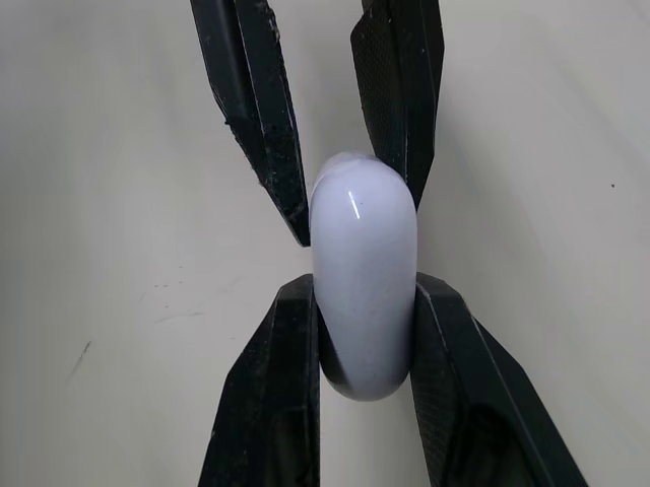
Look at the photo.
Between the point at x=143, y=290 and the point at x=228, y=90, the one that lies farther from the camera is the point at x=143, y=290.
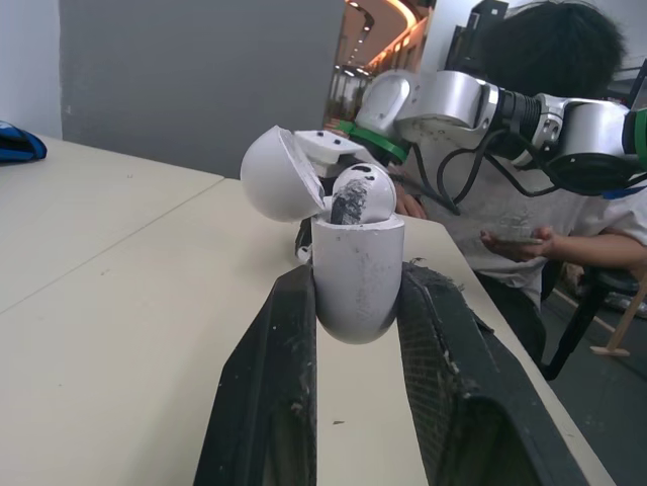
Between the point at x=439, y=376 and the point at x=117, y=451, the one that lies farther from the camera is the point at x=117, y=451.
